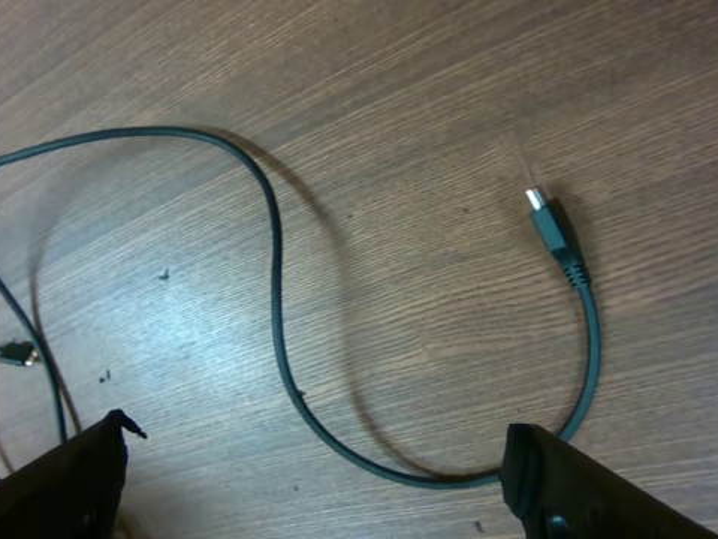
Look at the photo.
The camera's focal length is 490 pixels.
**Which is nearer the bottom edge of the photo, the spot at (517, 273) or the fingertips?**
the fingertips

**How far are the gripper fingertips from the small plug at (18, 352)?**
35.5 cm

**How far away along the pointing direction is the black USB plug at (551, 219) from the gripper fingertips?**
13.9 cm

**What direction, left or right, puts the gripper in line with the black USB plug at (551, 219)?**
right

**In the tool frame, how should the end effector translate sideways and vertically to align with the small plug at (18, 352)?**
left 23.1 cm / down 13.8 cm

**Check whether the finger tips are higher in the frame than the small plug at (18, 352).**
no

